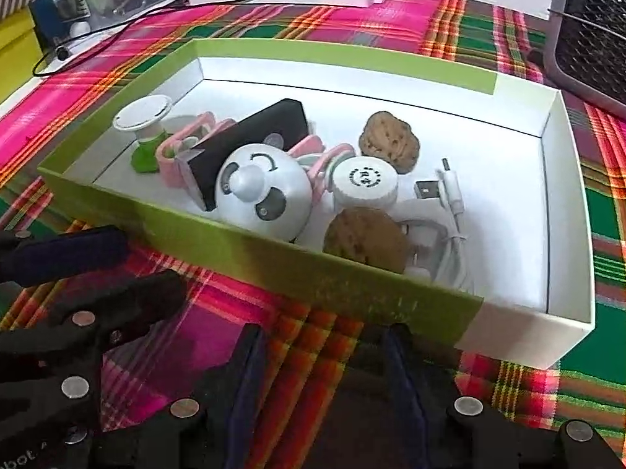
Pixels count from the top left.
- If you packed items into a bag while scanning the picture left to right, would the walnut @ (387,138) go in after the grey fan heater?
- no
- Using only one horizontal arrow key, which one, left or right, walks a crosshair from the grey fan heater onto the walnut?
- left
